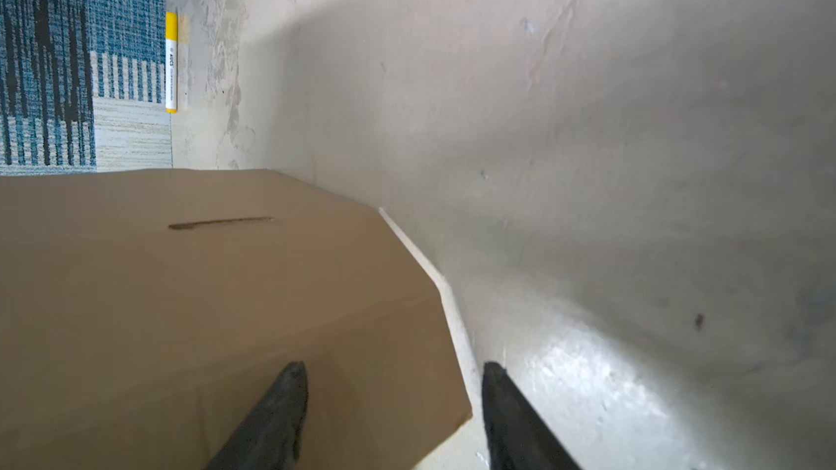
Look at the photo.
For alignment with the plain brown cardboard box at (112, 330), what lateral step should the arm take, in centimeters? About 7.3 cm to the left, I think.
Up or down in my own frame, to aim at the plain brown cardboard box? Up, in the camera frame.
